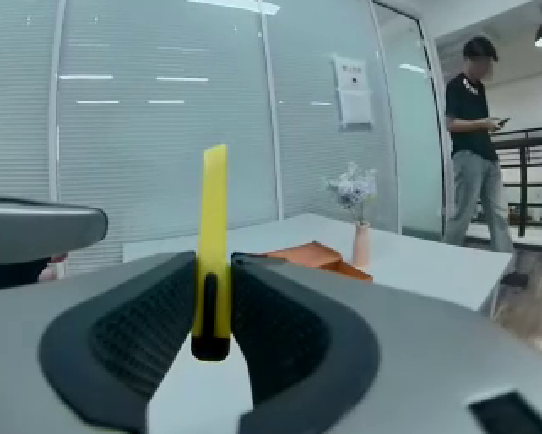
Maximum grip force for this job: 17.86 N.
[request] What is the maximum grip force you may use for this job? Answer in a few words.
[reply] 17.86 N
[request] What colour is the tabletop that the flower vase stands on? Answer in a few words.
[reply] White
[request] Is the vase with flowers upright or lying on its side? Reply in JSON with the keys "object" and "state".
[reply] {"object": "vase with flowers", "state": "upright"}
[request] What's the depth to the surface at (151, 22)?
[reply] 0.9 m
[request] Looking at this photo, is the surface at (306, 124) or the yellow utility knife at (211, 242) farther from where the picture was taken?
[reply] the surface at (306, 124)
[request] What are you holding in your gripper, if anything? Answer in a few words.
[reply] A yellow utility knife
